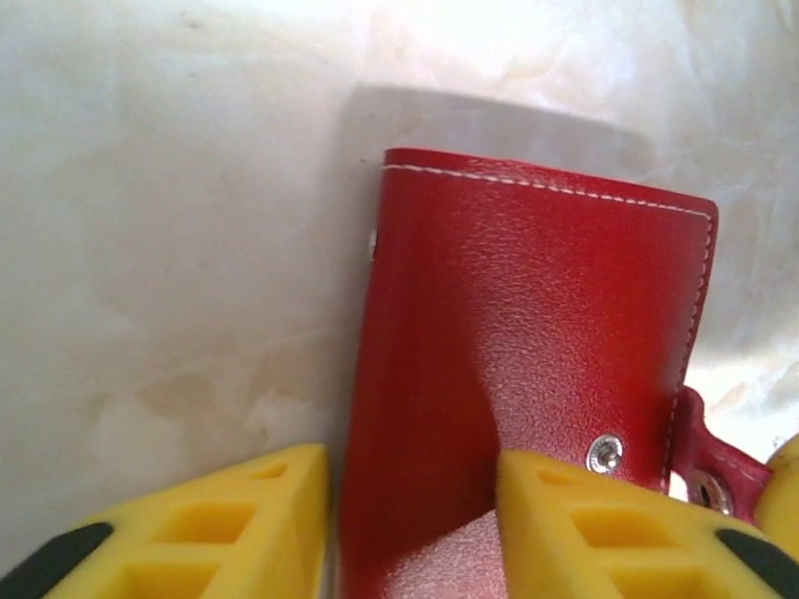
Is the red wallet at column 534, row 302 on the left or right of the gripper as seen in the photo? right
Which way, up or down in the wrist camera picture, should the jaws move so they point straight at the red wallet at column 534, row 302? up
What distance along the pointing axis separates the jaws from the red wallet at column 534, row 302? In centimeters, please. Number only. 1.1
